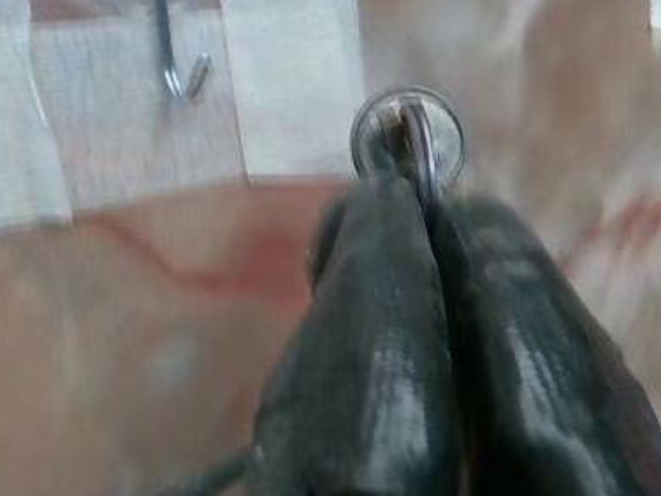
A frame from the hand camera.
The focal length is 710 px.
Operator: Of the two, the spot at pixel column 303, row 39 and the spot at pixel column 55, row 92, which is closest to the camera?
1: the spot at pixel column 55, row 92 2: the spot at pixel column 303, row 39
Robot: 1
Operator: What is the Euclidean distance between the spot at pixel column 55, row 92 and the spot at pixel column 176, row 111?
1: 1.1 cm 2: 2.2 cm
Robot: 2
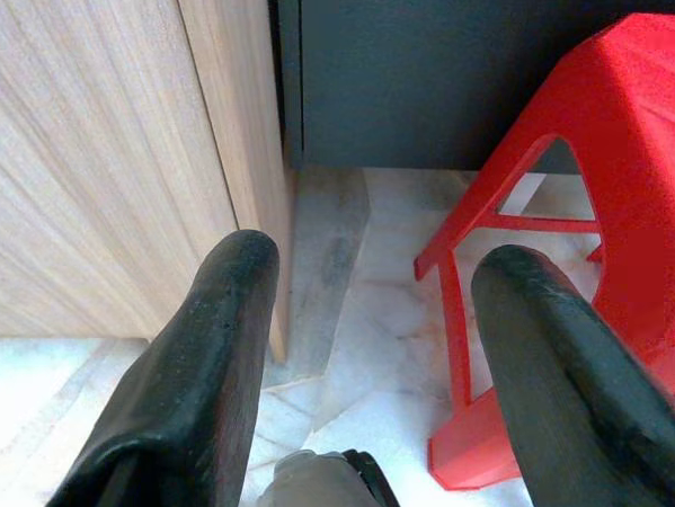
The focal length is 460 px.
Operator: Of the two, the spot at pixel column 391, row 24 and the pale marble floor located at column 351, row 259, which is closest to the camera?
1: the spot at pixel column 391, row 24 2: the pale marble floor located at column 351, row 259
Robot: 1
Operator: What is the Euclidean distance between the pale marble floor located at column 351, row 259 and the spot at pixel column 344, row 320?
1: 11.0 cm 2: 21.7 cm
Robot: 1
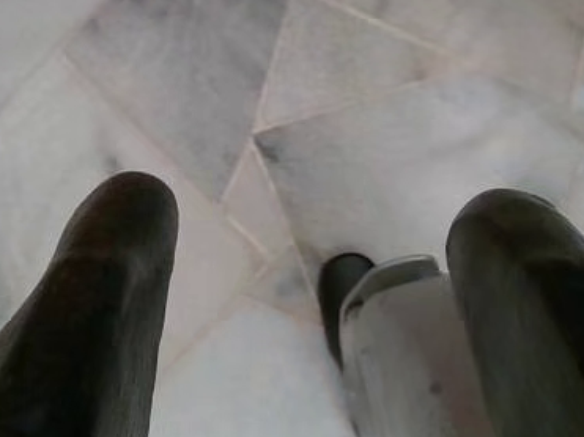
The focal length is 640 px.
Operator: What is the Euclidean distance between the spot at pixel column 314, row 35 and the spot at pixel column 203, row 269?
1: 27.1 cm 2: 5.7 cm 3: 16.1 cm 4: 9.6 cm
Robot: 1
